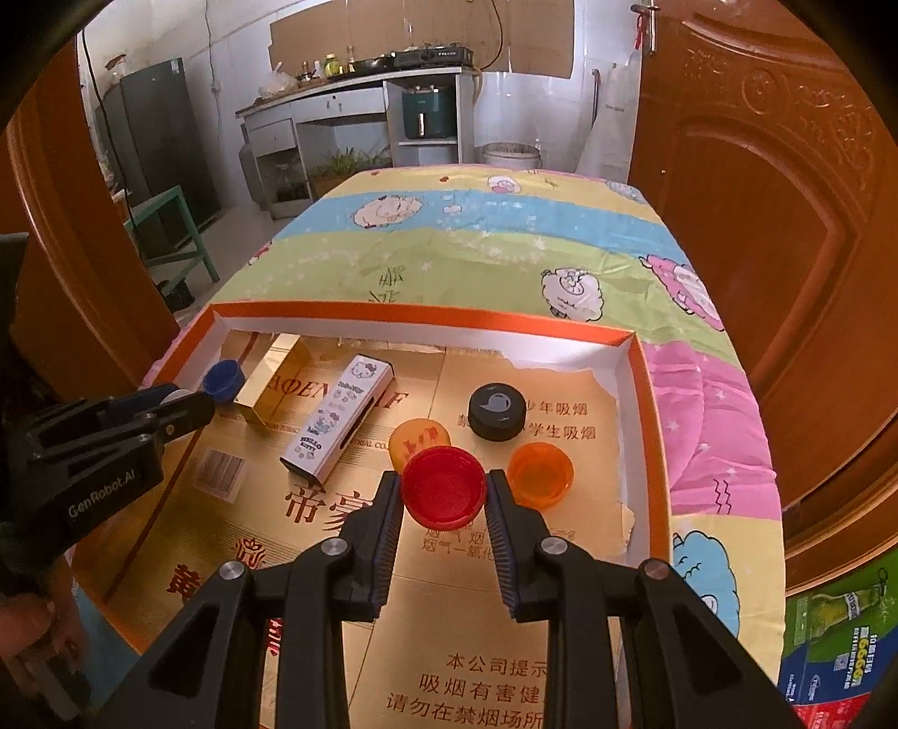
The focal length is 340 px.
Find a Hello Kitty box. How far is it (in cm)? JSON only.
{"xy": [336, 427], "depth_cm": 16.7}
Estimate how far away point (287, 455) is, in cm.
15.7
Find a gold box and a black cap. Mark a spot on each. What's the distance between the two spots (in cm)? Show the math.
Gold box: pixel (269, 393), depth ~ 18.3 cm
Black cap: pixel (497, 411), depth ~ 16.8 cm
Offset across the image ~ 12.9 cm
Depth offset = 18.3 - 16.8 = 1.5 cm
Total distance = sqrt(offset across the image**2 + depth offset**2) = sqrt(12.9**2 + 1.5**2) = 13.0 cm
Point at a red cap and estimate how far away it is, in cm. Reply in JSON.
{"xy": [443, 487], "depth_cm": 11.4}
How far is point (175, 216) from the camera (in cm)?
158.2
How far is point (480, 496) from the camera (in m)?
0.109
